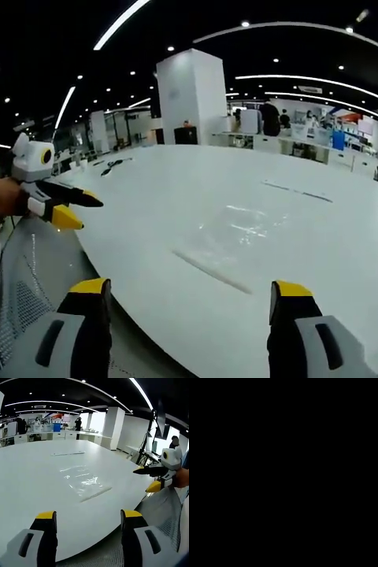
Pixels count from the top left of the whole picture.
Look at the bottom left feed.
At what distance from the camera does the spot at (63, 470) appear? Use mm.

414 millimeters

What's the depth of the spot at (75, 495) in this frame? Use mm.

287 millimeters

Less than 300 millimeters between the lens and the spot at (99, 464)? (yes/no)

no

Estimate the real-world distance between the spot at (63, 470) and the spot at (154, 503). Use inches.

17.5 inches

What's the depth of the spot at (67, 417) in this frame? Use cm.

460.5 centimeters

